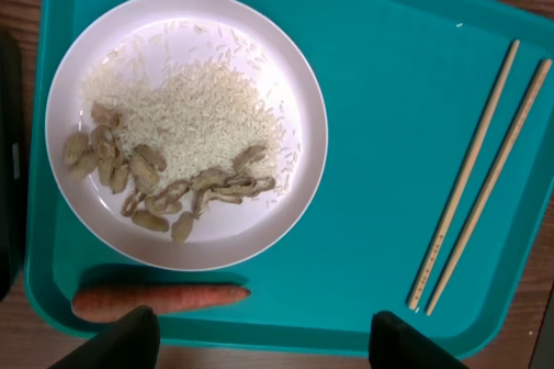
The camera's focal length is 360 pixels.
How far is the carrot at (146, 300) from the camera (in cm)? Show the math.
Actual size ≈ 12.7 cm
Edge pixels: (72, 306), (248, 294)
Apparent size = √((248 − 72)² + (306 − 294)²) = 176 px
Depth = focal length × actual size / apparent size = 360 × 12.7 / 176 = 26.0 cm
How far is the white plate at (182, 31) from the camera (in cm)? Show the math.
Actual size ≈ 18.4 cm
Edge pixels: (46, 135), (326, 135)
Apparent size = 326 − 46 = 280 px
Depth = focal length × actual size / apparent size = 360 × 18.4 / 280 = 23.7 cm
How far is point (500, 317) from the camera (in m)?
0.333
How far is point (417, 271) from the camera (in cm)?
32.0
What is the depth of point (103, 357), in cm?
6.5
